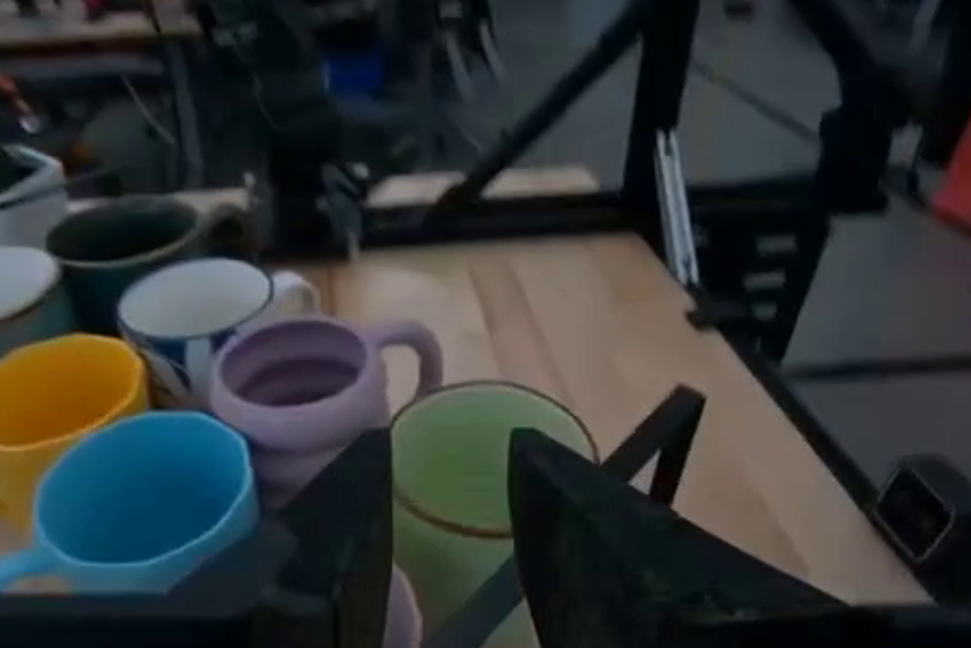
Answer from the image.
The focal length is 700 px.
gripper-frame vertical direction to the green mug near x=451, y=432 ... Down
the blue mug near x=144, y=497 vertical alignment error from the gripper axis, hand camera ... 12.9 cm down
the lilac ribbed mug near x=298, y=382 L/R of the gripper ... Left
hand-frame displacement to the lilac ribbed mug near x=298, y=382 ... 6.5 cm left, 9.3 cm down, 25.3 cm forward
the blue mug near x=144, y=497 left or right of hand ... Left
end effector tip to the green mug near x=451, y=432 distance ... 20.0 cm
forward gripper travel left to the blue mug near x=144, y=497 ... 19.6 cm
